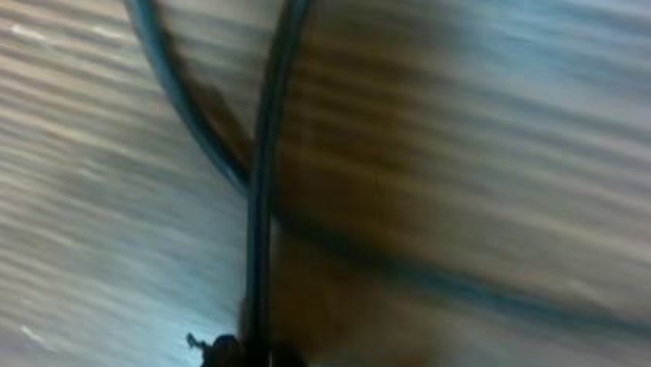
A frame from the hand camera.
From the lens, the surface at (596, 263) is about 9.2 centimetres away.
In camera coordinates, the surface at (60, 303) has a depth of 10.3 centimetres.
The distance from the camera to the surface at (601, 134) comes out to 8.6 centimetres.
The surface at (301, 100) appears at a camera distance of 8.9 centimetres.
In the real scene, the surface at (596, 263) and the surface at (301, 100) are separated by 5.7 centimetres, point to point.
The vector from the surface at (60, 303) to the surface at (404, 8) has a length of 9.0 centimetres.
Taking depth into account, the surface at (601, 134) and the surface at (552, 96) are 1.0 centimetres apart.
